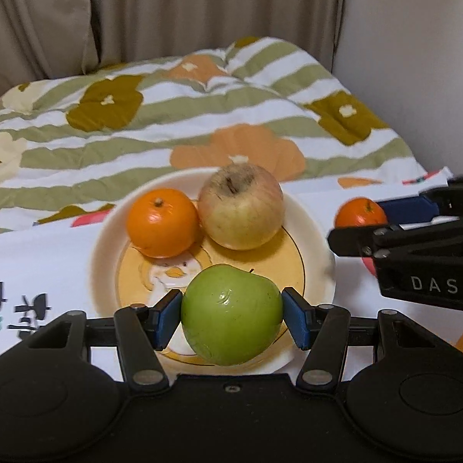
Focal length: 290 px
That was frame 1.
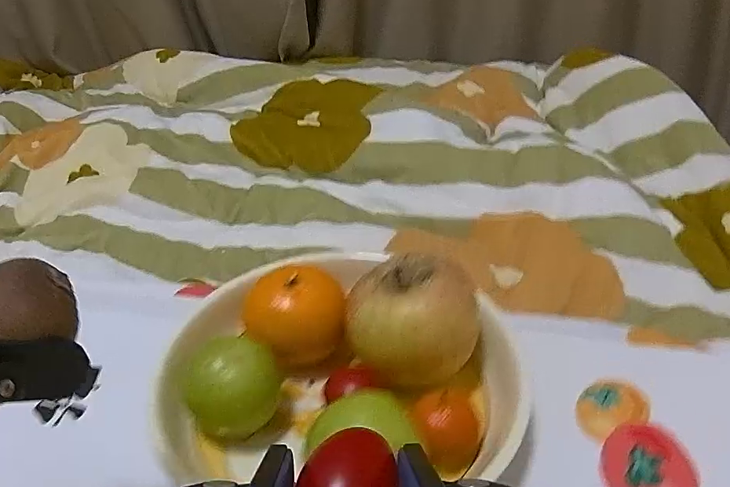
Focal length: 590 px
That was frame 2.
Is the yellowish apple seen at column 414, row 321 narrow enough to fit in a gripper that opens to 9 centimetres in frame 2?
yes
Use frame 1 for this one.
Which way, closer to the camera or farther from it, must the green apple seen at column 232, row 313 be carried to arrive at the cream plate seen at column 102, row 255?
farther
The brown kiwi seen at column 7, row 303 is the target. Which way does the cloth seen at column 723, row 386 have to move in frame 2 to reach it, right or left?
left
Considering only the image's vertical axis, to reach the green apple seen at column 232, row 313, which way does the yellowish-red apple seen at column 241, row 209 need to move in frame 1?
down
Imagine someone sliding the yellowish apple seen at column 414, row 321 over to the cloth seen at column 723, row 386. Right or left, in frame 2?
right
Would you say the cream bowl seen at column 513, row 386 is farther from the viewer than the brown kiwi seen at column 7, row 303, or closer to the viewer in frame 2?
farther
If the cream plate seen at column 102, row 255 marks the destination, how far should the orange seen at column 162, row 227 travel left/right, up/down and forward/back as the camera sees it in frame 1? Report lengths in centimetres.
left 5.5, down 2.4, forward 0.4
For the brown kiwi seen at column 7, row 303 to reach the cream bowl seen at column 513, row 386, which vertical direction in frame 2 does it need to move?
down
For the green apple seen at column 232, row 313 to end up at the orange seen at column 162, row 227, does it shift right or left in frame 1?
left
